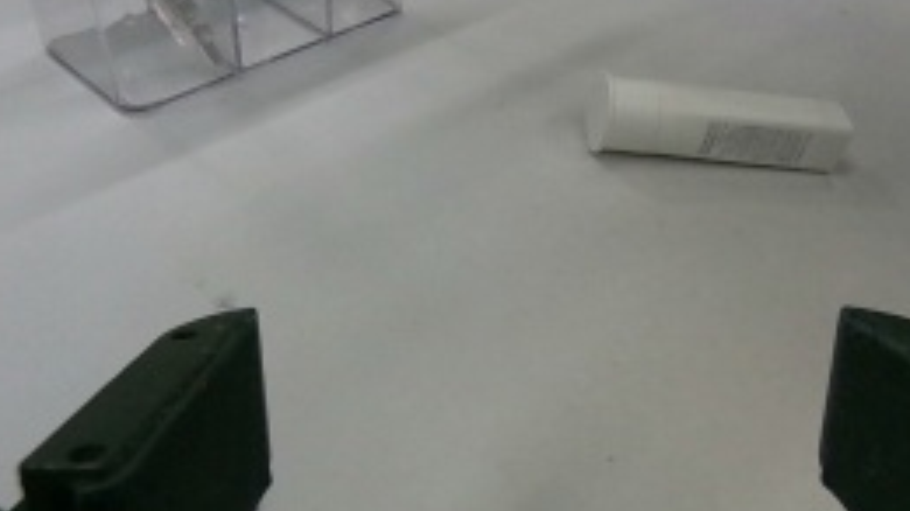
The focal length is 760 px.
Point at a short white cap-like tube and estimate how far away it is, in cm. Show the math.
Position in the image: (652, 117)
Opposite edges: (589, 112), (847, 134)
Span in the image = √((847 − 589)² + (134 − 112)²) = 259 px
Actual span ≈ 8.9 cm
Depth = focal length × actual span ÷ span in the image = 760 × 8.9 ÷ 259 = 26.1 cm
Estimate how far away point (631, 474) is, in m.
0.177
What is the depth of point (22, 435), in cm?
16.5
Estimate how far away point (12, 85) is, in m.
0.252
